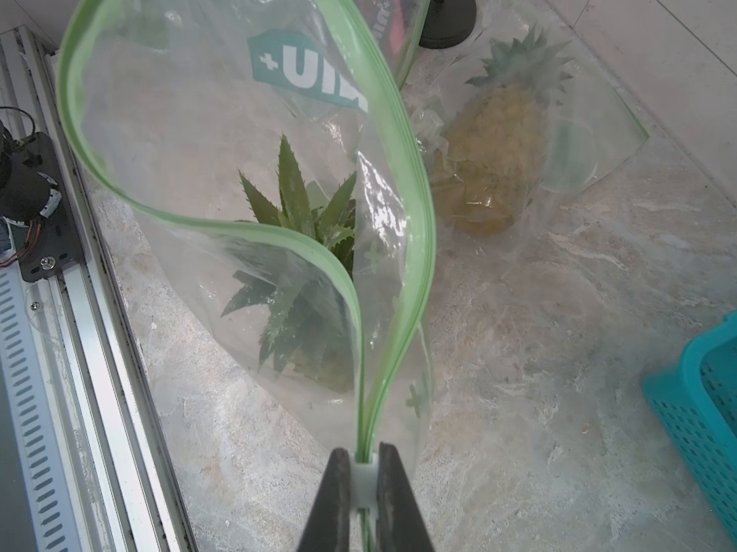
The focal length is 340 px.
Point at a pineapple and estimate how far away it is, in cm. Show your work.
Position in the image: (484, 181)
Opposite edges: (458, 114), (546, 143)
Size in pixels = √((546 - 458)² + (143 - 114)²) = 93 px
Actual size ≈ 9.5 cm
Depth = focal length × actual size / size in pixels = 340 × 9.5 / 93 = 34.7 cm
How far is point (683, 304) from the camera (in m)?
0.39
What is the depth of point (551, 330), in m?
0.39
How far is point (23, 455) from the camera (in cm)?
37.1
